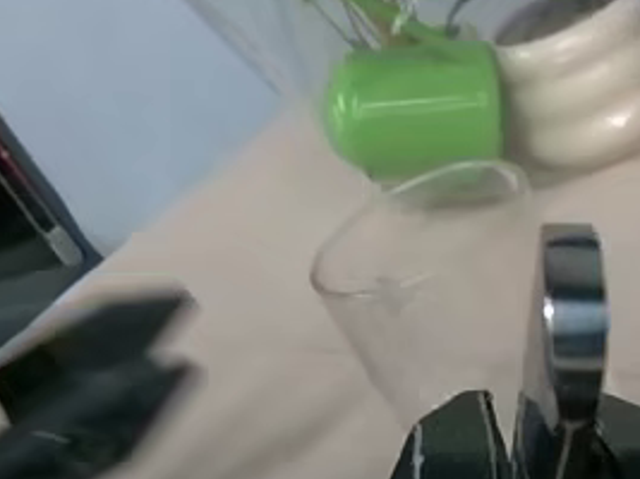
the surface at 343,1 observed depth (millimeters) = 478
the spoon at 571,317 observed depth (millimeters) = 63
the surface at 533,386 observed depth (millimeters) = 69
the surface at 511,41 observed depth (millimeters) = 477
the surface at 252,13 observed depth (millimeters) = 507
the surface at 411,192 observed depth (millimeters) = 275
